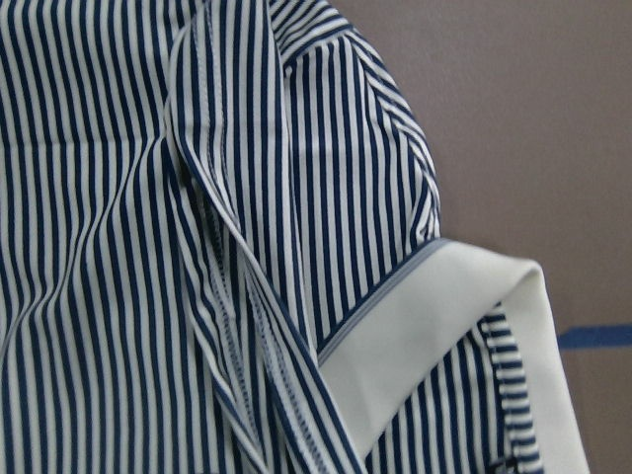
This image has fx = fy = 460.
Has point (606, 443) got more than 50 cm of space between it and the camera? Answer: no
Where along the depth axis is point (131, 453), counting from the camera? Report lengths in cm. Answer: about 18.7 cm
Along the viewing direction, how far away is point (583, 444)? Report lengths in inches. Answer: about 7.7 in
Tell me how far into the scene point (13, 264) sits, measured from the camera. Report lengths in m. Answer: about 0.199 m
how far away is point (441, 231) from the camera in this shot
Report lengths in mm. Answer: about 209 mm
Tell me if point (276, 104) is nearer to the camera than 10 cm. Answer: no
